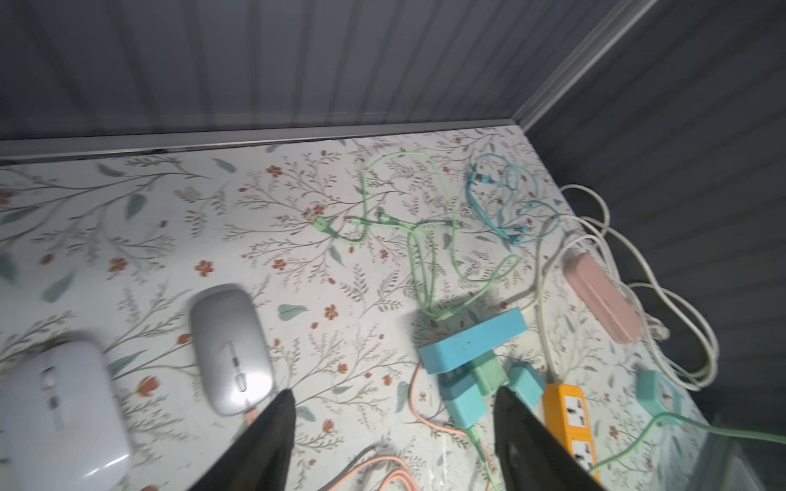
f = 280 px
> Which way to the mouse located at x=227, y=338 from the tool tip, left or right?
left
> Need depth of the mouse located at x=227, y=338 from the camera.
roughly 259 millimeters
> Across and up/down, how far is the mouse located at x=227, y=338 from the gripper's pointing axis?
left by 156 millimeters; down by 103 millimeters
